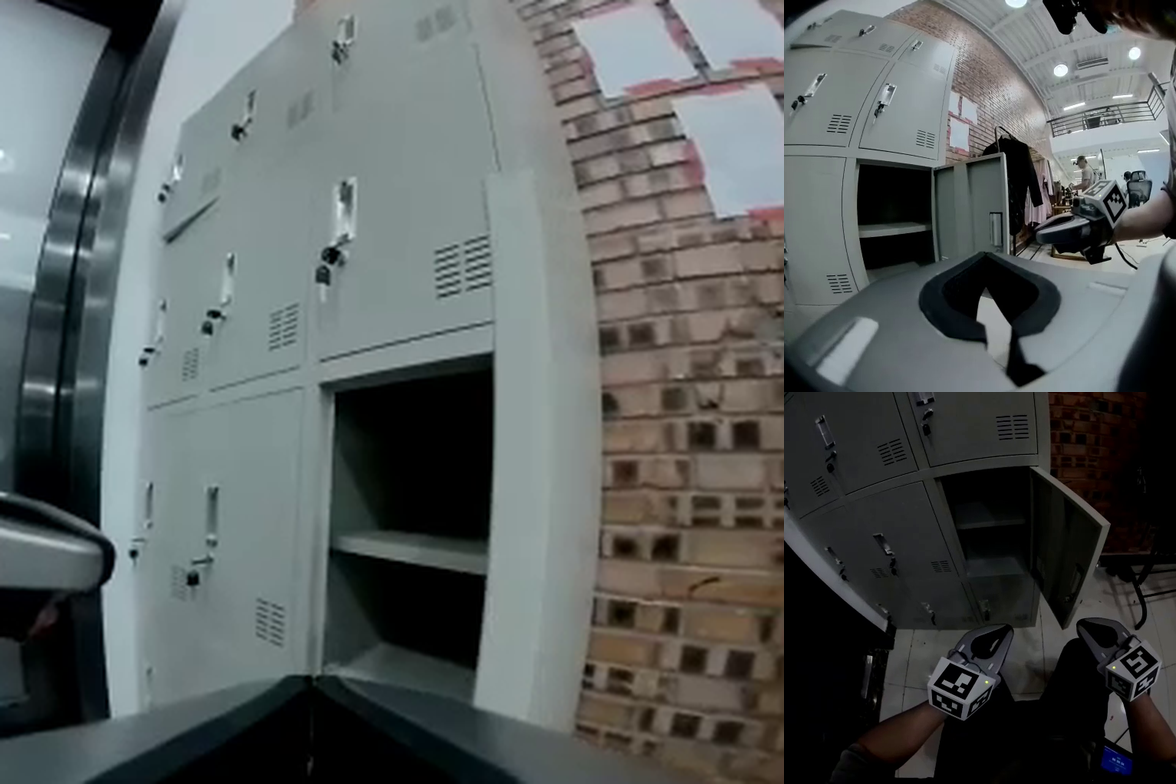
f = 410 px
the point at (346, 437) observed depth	0.575 metres
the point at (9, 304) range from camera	0.827 metres
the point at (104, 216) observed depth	0.892 metres
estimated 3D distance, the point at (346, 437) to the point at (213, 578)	0.357 metres
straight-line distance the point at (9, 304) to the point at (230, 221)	0.672 metres
